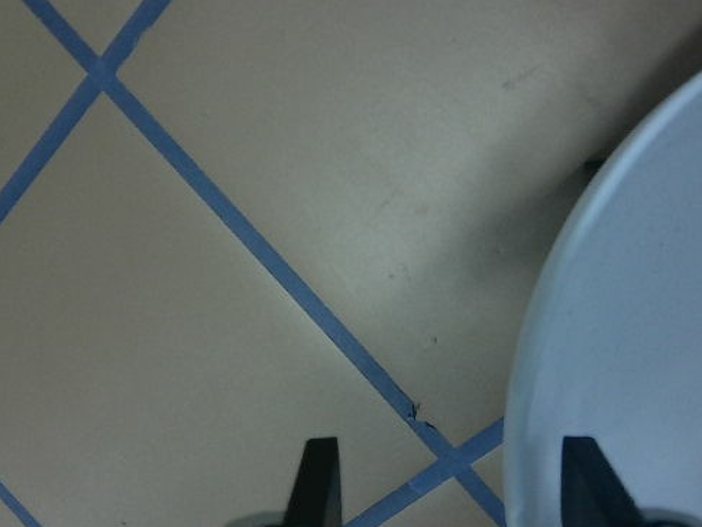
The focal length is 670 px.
Query: I'd like to know the distance between the spot at column 303, row 394 and the spot at column 199, row 106.
a. 13.9 centimeters
b. 27.5 centimeters
c. 19.5 centimeters
d. 9.8 centimeters
Result: a.
Query: I'd like to know the distance between the spot at column 324, row 158 and the spot at column 330, row 397.
a. 11.1 centimeters
b. 19.4 centimeters
Result: a.
Query: I'd like to know the distance between the spot at column 235, row 60 and the spot at column 608, row 61.
a. 32.6 centimeters
b. 14.9 centimeters
Result: b.
Query: Can you tell me which is farther away, the spot at column 199, row 106 or the spot at column 41, row 290?
a. the spot at column 199, row 106
b. the spot at column 41, row 290
Result: b.
